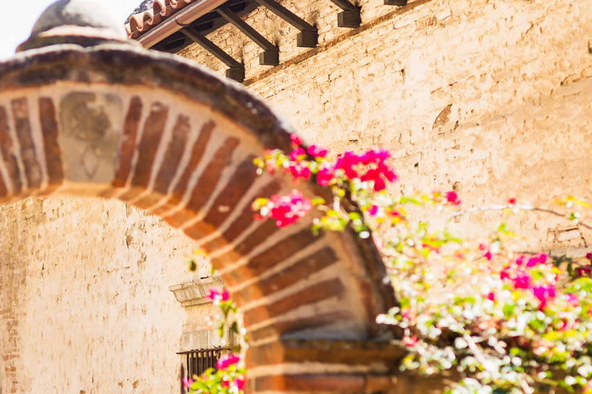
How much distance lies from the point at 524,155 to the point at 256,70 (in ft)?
10.1

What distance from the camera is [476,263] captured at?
4796 millimetres

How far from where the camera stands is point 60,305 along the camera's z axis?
1215cm

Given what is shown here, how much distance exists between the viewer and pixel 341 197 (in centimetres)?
426

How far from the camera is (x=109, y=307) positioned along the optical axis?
1133 cm

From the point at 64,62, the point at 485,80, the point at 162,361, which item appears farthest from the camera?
the point at 162,361

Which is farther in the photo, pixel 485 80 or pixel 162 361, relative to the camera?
pixel 162 361

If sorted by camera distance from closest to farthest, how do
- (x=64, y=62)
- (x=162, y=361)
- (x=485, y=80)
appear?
(x=64, y=62)
(x=485, y=80)
(x=162, y=361)

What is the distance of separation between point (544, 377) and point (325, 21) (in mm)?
5000

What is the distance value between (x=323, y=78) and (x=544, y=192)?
2403 millimetres

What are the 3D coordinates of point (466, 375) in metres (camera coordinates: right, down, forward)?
(0.58, 0.61, 4.42)

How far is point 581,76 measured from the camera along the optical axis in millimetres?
6790

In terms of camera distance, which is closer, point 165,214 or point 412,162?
point 165,214

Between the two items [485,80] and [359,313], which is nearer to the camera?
[359,313]

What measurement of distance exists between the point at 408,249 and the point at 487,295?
1.06 ft

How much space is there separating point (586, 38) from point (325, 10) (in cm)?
253

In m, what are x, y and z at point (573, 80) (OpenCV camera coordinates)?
(1.44, -0.60, 6.84)

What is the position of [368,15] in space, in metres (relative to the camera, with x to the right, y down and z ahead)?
(0.47, -1.17, 8.45)

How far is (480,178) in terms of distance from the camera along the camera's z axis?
7411 mm

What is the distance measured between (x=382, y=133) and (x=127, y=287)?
3613mm

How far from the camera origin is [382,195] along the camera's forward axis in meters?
4.36

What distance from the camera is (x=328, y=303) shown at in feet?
14.2

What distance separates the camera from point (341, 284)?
4329 millimetres
